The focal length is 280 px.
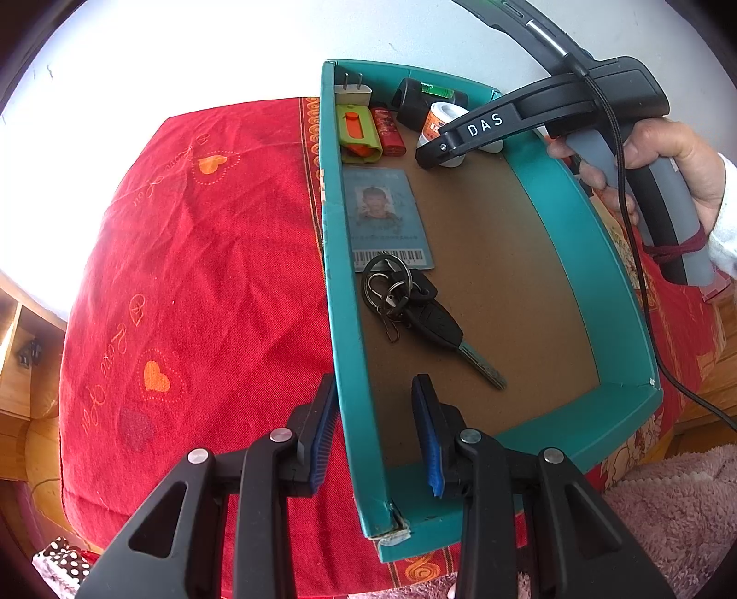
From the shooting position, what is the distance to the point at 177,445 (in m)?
0.091

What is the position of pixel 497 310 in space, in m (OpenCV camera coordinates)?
(0.072, 0.003, 0.147)

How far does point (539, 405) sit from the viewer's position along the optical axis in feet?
0.428

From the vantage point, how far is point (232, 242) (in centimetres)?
13.4

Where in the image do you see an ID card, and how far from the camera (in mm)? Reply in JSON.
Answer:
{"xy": [387, 217], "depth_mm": 154}

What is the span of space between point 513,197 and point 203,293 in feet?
0.705

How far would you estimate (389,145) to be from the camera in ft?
0.550

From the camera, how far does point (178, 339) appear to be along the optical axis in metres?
0.111

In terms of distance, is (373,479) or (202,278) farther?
(202,278)

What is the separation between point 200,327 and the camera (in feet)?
0.371

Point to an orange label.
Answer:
(435, 125)

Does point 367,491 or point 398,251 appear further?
point 398,251

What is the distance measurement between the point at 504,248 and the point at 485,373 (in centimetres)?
8.3

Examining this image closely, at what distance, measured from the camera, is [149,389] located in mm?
98

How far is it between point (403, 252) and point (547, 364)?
108mm

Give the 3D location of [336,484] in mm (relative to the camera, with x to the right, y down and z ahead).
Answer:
(-15, 80, 108)

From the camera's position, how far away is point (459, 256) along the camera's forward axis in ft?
0.510

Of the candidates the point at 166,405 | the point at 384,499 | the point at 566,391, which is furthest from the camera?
the point at 566,391

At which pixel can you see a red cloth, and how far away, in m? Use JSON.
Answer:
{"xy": [207, 277], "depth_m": 0.123}

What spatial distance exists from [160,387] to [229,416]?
40 millimetres

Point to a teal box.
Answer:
(576, 221)
